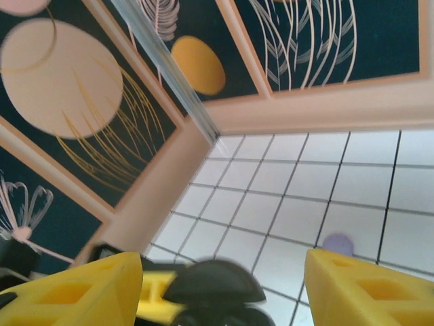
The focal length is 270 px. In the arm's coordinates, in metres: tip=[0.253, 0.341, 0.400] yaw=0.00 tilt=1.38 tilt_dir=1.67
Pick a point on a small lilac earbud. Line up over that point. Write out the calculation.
Small lilac earbud: at (337, 243)
Where the gripper would land: (249, 291)
Gap right in the picture ≈ 0.032 m
Gap up in the picture ≈ 0.217 m
Picture right, in the arm's axes = (cos(yaw), sin(yaw)) = (cos(0.00), sin(0.00)) = (1.000, 0.000)
Picture up, in the arm's axes = (-sin(yaw), cos(yaw)) = (0.000, 1.000)
Move = gap right × picture right + gap up × picture up = 0.032 × (1.000, 0.000) + 0.217 × (0.000, 1.000) = (0.032, 0.217) m
New position = tip + move = (0.253, 0.341) + (0.032, 0.217) = (0.285, 0.558) m
Length of the move = √(0.032² + 0.217²) = 0.219 m
Lined up before moving (within 0.02 m)? 0.219 ≥ 0.02, so no
